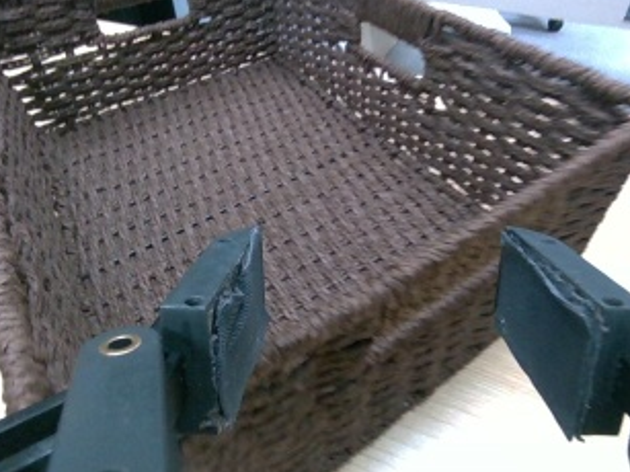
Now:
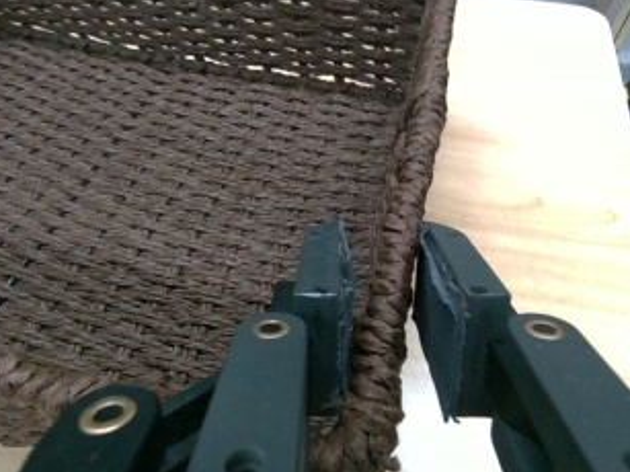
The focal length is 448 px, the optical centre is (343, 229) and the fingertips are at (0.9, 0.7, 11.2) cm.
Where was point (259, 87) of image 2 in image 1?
[425, 188]
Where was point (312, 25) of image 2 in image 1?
[489, 158]
